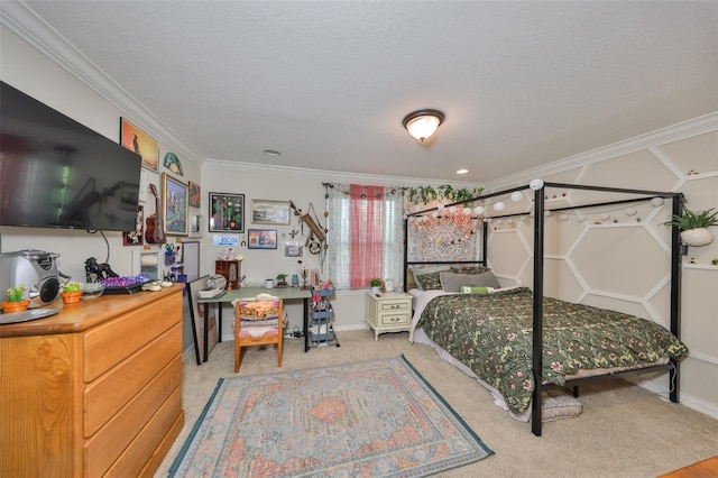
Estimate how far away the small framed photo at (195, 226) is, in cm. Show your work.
Edge pixels: (195, 213), (195, 237)
Physical size ≈ 31.3 cm
Size in pixels = 237 - 213 = 24 px
Focal length ≈ 250 px
Distance from the camera = focal length * physical size / size in pixels = 250 * 31.3 / 24 = 326.0 cm
